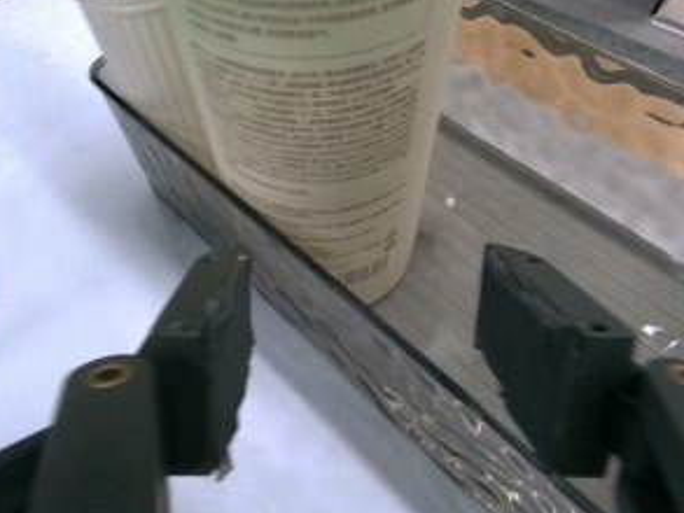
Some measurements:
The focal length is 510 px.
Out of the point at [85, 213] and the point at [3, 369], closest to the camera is the point at [3, 369].
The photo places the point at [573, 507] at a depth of 4.5 inches.
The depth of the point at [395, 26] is 4.3 inches.
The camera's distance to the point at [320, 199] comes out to 5.9 inches.
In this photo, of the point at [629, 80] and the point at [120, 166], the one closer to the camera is the point at [629, 80].
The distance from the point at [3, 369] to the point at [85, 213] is 3.4 inches.
